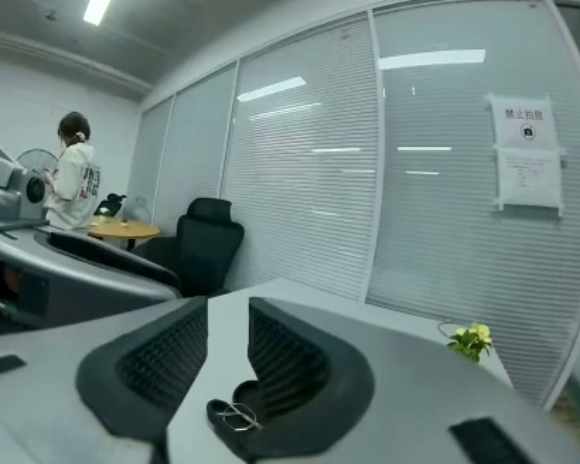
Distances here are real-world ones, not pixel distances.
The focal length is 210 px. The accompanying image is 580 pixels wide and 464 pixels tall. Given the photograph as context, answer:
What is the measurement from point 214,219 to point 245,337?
0.890 m

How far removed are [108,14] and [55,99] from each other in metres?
1.341

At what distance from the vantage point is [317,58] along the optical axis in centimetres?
107.4

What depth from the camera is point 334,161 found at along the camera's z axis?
1.088m

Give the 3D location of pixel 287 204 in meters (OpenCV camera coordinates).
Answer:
(-0.009, -0.154, 1.222)

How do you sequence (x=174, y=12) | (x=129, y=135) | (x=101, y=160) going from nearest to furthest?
(x=174, y=12), (x=101, y=160), (x=129, y=135)

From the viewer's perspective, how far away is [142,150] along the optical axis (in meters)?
2.171

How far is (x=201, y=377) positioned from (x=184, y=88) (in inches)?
95.16

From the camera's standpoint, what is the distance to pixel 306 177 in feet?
3.825

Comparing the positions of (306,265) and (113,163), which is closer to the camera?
(306,265)

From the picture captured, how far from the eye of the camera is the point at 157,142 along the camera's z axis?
77.25 inches

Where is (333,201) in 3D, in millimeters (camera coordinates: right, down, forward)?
(221, -149, 1102)

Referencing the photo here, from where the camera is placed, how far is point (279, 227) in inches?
49.35

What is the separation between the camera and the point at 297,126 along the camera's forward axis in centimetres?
116.9

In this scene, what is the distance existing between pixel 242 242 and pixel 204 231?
0.261 m

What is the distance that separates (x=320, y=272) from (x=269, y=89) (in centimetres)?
119.4

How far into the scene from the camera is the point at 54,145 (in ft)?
4.829

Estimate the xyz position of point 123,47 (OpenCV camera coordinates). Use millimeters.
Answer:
(-2199, -2539, 1650)

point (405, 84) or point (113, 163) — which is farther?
point (113, 163)

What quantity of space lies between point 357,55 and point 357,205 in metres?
0.838

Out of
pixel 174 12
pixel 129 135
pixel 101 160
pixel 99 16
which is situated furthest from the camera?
pixel 129 135

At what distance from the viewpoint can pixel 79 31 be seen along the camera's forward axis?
1072 millimetres

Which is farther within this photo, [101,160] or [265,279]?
[101,160]
